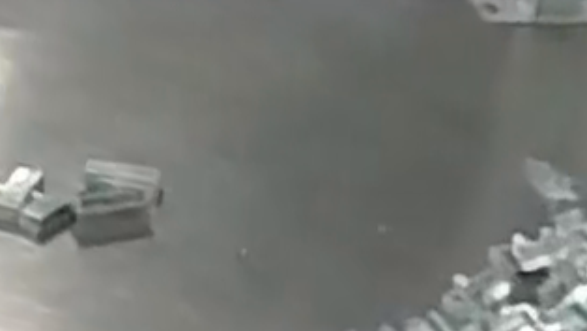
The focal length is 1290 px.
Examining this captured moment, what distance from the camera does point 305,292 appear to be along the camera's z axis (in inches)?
22.57

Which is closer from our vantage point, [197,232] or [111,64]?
[197,232]

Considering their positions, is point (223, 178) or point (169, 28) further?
point (169, 28)

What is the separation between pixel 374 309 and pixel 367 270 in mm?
30

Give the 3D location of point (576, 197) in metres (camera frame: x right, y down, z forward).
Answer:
(0.140, 0.016, 0.659)

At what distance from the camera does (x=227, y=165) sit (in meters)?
0.654

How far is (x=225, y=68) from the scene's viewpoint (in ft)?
2.440

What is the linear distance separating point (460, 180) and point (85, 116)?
208 mm

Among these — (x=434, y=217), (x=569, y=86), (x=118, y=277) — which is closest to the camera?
(x=118, y=277)

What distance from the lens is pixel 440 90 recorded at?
804mm

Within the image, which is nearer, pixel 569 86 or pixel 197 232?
pixel 197 232

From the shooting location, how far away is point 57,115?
0.707 m

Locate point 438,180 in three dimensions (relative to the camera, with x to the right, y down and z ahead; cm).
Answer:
(7.1, 0.7, 64.6)

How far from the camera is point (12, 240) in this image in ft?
1.895

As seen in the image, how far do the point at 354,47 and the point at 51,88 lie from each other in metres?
0.209

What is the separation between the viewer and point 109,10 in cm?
81.6

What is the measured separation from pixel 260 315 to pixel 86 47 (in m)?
0.277

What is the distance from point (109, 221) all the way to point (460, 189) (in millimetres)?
174

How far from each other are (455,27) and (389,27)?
42mm

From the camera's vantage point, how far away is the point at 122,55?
30.10 inches

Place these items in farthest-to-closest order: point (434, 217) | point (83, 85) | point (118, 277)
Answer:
point (83, 85) > point (434, 217) > point (118, 277)

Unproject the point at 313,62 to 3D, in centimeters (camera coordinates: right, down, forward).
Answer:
(1.2, -6.3, 79.2)

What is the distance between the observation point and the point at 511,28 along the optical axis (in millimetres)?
848
